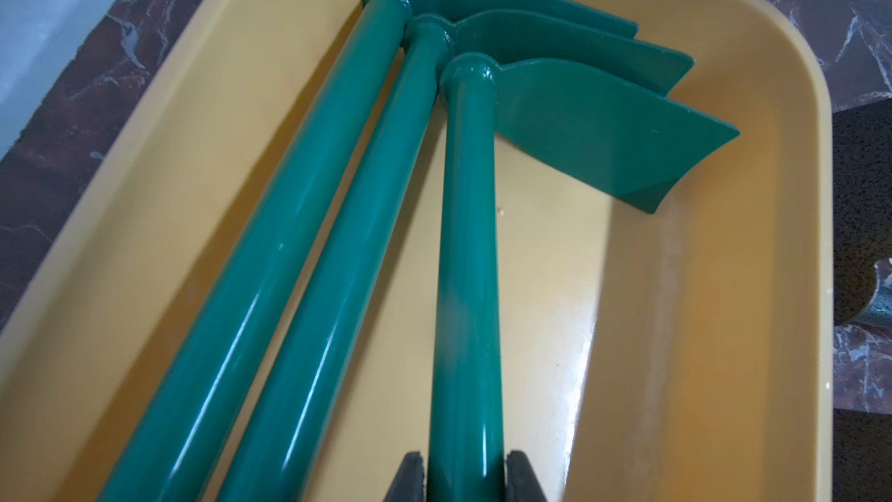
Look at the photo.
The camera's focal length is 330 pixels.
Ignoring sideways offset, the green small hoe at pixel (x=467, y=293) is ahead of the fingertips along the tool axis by 3.2 cm.
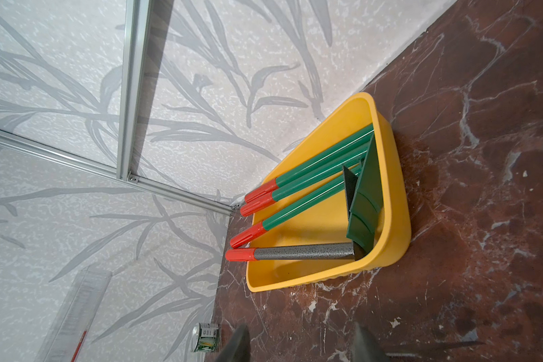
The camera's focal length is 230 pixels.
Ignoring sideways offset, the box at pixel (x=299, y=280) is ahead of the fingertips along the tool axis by 18.7 cm.
